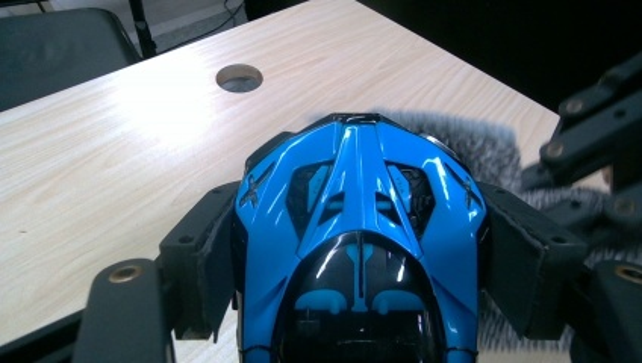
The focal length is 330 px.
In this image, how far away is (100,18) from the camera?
0.733 m

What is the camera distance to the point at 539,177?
132 mm

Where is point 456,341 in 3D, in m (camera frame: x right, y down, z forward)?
(0.028, 0.033, 0.068)

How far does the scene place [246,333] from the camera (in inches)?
2.94

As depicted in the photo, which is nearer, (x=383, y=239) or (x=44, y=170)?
(x=383, y=239)

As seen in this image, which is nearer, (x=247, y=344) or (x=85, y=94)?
(x=247, y=344)

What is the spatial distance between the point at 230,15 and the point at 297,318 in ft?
5.695

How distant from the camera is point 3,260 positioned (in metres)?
0.216

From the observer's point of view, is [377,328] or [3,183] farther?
[3,183]

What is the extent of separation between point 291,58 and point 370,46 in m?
0.108

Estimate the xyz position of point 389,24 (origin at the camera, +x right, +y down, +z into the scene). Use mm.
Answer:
(96, -221, 459)

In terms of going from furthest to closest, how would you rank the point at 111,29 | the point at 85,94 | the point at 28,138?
the point at 111,29 > the point at 85,94 > the point at 28,138

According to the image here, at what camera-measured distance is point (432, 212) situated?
0.247ft

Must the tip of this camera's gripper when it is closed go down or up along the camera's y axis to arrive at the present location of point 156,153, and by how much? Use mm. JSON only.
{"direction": "up", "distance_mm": 32}

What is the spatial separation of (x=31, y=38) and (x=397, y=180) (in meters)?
0.899

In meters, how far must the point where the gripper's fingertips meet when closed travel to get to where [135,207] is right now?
0.204

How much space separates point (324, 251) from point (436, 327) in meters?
0.028

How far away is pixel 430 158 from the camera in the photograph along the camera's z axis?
79 millimetres

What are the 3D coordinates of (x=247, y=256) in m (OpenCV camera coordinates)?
(-0.017, 0.017, 0.076)

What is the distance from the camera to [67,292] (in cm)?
20.9

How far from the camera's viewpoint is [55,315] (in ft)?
0.661

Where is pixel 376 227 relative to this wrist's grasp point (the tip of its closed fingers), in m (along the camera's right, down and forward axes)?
(0.002, 0.003, -0.042)

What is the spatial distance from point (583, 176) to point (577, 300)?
90 millimetres

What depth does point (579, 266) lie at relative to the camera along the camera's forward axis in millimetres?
64

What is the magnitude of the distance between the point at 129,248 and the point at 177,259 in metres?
0.199

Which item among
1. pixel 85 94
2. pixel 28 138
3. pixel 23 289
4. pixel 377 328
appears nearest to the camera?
pixel 377 328

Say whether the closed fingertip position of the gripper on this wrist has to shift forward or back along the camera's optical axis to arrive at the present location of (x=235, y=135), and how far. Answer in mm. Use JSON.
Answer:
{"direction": "forward", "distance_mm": 192}
